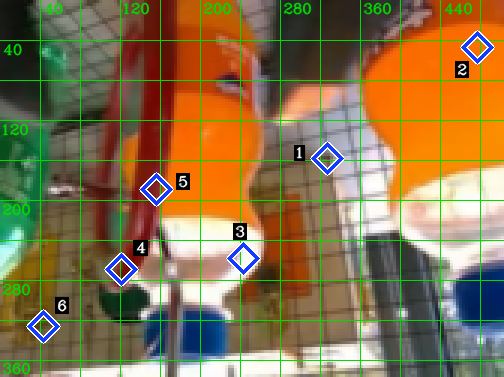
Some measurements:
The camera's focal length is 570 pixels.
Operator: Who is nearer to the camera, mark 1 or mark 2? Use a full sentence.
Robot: Mark 1 and mark 2 differ in depth, and the closer of them is mark 2.
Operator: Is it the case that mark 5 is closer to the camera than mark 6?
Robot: yep
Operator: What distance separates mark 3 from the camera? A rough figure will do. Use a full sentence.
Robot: Mark 3 is at a depth of 223 mm.
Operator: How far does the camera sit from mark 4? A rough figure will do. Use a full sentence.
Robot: Relative to the camera, mark 4 sits at a depth of 104 mm.
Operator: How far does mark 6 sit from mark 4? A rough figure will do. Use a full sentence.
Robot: distance from mark 4 to mark 6 is roughly 370 mm
